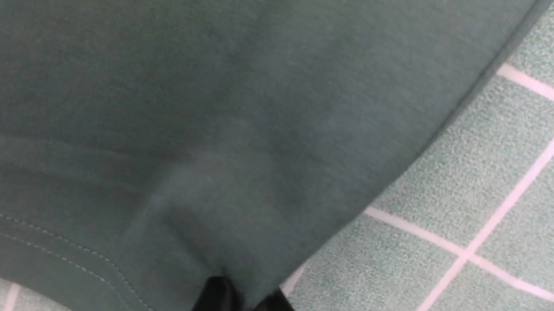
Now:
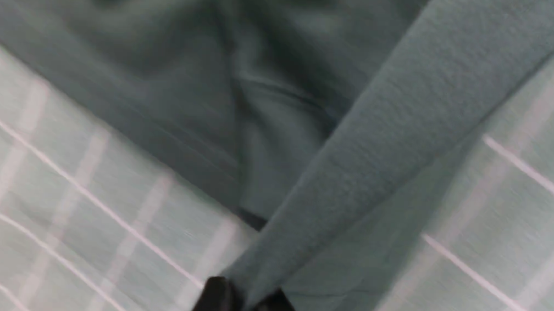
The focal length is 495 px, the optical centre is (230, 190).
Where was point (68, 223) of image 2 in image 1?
out of view
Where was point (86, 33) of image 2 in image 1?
out of view
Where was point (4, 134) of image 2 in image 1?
out of view
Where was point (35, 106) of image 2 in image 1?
out of view
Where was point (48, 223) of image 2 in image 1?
out of view
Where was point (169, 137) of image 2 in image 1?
out of view
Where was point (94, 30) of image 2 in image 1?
out of view
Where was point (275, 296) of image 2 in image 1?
on the gripper
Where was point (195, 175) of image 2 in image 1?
out of view
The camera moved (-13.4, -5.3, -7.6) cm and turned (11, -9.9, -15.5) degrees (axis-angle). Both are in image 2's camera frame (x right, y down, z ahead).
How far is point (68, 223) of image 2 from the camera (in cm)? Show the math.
In image 1: out of view, so can't triangulate
Estimated depth ≈ 28.7 cm
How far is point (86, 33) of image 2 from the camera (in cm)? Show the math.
In image 1: out of view, so can't triangulate
Estimated depth ≈ 25.4 cm
